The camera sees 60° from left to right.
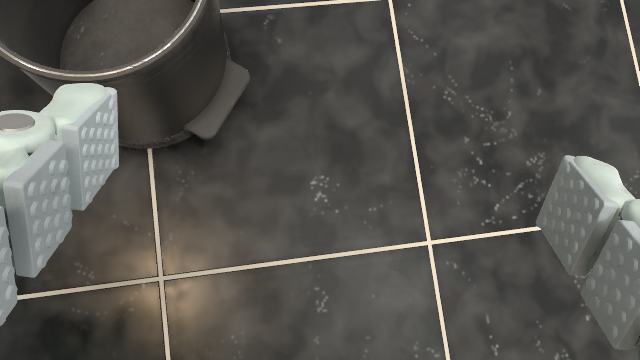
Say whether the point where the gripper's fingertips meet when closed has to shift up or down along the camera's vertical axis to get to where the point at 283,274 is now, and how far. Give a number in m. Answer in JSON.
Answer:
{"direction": "down", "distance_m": 0.115}

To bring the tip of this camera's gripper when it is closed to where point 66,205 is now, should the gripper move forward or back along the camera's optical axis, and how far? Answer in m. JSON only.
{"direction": "back", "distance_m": 0.032}

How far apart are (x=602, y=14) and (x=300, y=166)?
455 mm

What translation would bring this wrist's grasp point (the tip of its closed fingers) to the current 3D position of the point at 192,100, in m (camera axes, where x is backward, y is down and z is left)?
(-0.421, -0.076, 0.136)

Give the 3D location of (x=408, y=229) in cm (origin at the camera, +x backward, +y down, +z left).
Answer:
(-66.9, 5.9, -10.6)

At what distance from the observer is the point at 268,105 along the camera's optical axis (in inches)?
26.67

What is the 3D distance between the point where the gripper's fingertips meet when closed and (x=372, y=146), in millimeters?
537

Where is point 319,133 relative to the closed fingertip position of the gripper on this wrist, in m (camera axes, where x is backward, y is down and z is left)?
(-0.528, -0.051, 0.006)

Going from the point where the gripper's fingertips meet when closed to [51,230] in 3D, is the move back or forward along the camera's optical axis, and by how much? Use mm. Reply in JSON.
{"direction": "back", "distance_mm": 36}

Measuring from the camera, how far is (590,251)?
135mm

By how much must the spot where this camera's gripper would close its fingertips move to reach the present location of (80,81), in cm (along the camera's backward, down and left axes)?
(-27.6, -6.9, 18.8)

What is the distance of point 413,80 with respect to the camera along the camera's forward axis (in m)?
0.701

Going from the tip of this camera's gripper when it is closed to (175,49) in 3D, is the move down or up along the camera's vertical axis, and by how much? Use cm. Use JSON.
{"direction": "up", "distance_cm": 9.8}

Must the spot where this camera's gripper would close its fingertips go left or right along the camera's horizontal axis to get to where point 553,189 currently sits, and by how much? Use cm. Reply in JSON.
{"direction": "right", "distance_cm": 5.8}

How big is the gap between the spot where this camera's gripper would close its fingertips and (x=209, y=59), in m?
0.418

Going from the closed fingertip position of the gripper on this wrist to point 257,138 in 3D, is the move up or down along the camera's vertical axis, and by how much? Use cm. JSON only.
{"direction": "up", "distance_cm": 4.4}

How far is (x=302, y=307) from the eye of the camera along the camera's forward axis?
0.642 m

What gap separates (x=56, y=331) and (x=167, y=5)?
39.1 cm

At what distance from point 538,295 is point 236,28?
491mm

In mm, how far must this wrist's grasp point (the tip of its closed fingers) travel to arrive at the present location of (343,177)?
523
